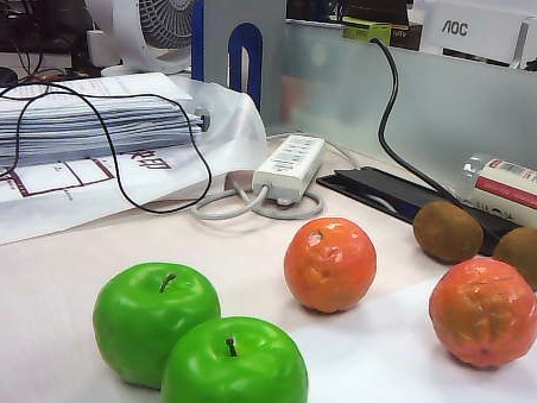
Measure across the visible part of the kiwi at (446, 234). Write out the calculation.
Actual size ~ 5.4 cm
Endpoints: (432, 255), (463, 209)
Apparent size = sqrt((463 - 432)**2 + (255 - 209)**2) = 55 px
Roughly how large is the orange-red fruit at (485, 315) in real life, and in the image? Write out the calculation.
Actual size ~ 7.5 cm
Endpoints: (467, 260), (502, 364)
Apparent size = sqrt((502 - 467)**2 + (364 - 260)**2) = 110 px
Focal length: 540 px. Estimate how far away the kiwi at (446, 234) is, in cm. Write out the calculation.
Distance from the camera = focal length * actual size / apparent size = 540 * 5.4 / 55 = 53.0 cm
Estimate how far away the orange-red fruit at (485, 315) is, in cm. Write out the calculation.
Distance from the camera = focal length * actual size / apparent size = 540 * 7.5 / 110 = 36.8 cm
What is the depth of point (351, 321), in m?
0.44
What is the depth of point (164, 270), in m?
0.36
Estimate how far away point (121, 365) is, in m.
0.33
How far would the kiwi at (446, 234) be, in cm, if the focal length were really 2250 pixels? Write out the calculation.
Distance from the camera = focal length * actual size / apparent size = 2250 * 5.4 / 55 = 220.9 cm
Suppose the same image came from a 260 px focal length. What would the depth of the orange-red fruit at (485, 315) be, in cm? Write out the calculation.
Distance from the camera = focal length * actual size / apparent size = 260 * 7.5 / 110 = 17.7 cm
